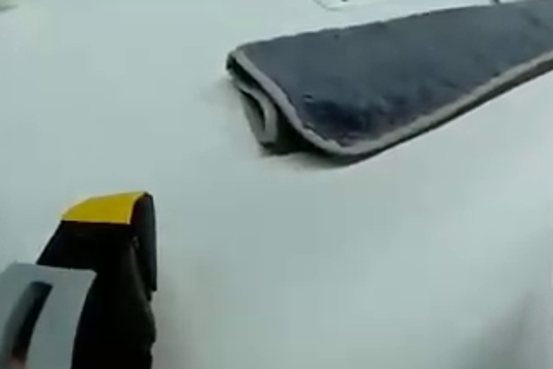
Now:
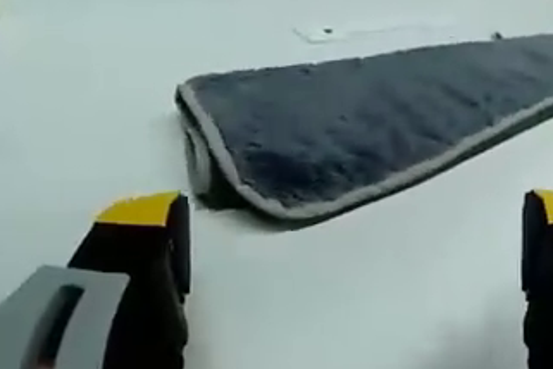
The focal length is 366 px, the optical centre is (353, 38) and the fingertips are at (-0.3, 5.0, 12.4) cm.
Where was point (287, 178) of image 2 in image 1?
[342, 122]
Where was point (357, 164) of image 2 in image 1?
[395, 109]
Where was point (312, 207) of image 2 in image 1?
[363, 145]
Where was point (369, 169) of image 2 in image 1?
[405, 113]
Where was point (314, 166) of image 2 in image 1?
[362, 111]
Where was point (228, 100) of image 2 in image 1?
[279, 62]
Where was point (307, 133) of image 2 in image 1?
[351, 85]
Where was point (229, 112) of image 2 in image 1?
[283, 71]
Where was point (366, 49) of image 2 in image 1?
[383, 14]
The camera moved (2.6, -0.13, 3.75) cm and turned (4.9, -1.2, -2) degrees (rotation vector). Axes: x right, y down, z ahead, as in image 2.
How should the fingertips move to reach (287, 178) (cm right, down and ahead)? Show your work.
In image 1: (342, 122)
Lens distortion: small
Corrected for the turn = (342, 122) rotated by (-4.9, 1.2, 2) degrees = (346, 155)
Shift in x = 346 - 287 = 59 px
Pixels from centre = 346 - 353 = -7 px
Depth = (focal length × move right - pixels from centre × move ahead) / shift = (366 × 2.6 - (-7) × 3.75) / 59 = (951.6 - (-26.25)) / 59 = 977.85 / 59 = 16.6 cm
Right of the camera ≈ -3.2 cm
Down from the camera ≈ 6.8 cm
Offset = (right, down, depth) - fingertips = (-3.2, 6.8, 16.6) - (-0.3, 5.0, 12.4) = (-2.9, 1.8, 4.2) cm
If I closed now, would that point be between the fingertips? no
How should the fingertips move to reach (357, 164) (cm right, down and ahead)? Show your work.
In image 1: (395, 109)
Lens distortion: small
Corrected for the turn = (395, 109) rotated by (-4.9, 1.2, 2) degrees = (401, 144)
Shift in x = 401 - 357 = 44 px
Pixels from centre = 401 - 353 = 48 px
Depth = (focal length × move right - pixels from centre × move ahead) / shift = (366 × 2.6 - 48 × 3.75) / 44 = (951.6 - 180) / 44 = 771.6 / 44 = 17.5 cm
Right of the camera ≈ 0.2 cm
Down from the camera ≈ 6.3 cm
Offset = (right, down, depth) - fingertips = (0.2, 6.3, 17.5) - (-0.3, 5.0, 12.4) = (0.5, 1.3, 5.1) cm
If I closed now, would that point be between the fingertips? no
